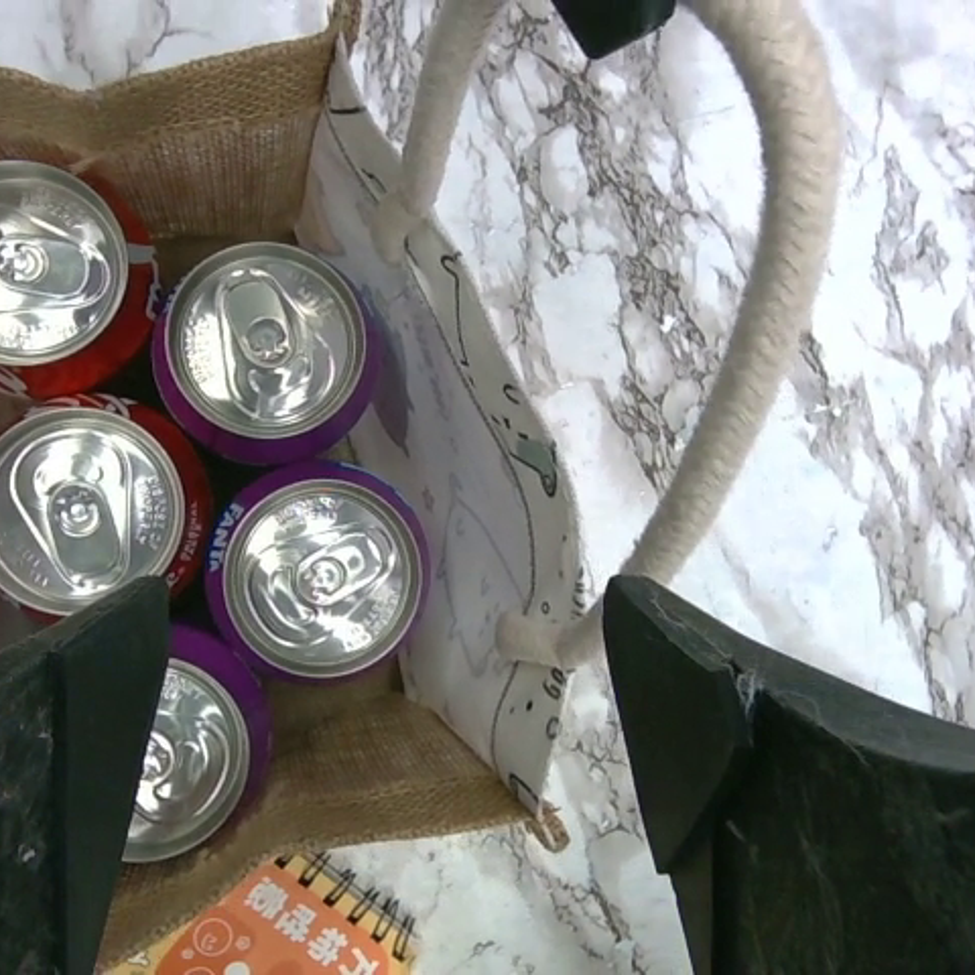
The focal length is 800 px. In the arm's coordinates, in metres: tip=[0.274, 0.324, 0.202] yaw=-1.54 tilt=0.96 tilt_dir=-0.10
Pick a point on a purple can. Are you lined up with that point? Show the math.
Purple can: at (265, 354)
Where the gripper would land if it went straight down: (346, 574)
Error right in the picture ≈ -0.022 m
Error up in the picture ≈ 0.060 m
Picture right, in the arm's axes = (cos(yaw), sin(yaw)) = (cos(-1.54), sin(-1.54)) = (0.031, -1.000)
Picture up, in the arm's axes = (-sin(yaw), cos(yaw)) = (1.000, 0.031)
Move = error right · picture right + error up · picture up = -0.022 · (0.031, -1.000) + 0.060 · (1.000, 0.031) = (0.059, 0.024) m
New position = tip + move = (0.274, 0.324) + (0.059, 0.024) = (0.333, 0.348) m
Distance to move = √(0.059² + 0.024²) = 0.064 m
Lined up (within 0.02 m)? 0.064 ≥ 0.02, so no
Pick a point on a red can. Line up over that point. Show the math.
Red can: at (35, 275)
Where the gripper would land if it went straight down: (346, 574)
Error right in the picture ≈ -0.082 m
Error up in the picture ≈ 0.079 m
Picture right, in the arm's axes = (cos(yaw), sin(yaw)) = (cos(-1.54), sin(-1.54)) = (0.031, -1.000)
Picture up, in the arm's axes = (-sin(yaw), cos(yaw)) = (1.000, 0.031)
Move = error right · picture right + error up · picture up = -0.082 · (0.031, -1.000) + 0.079 · (1.000, 0.031) = (0.076, 0.084) m
New position = tip + move = (0.274, 0.324) + (0.076, 0.084) = (0.350, 0.408) m
Distance to move = √(0.076² + 0.084²) = 0.113 m
Lined up to begin with (within 0.02 m)? 0.113 ≥ 0.02, so no
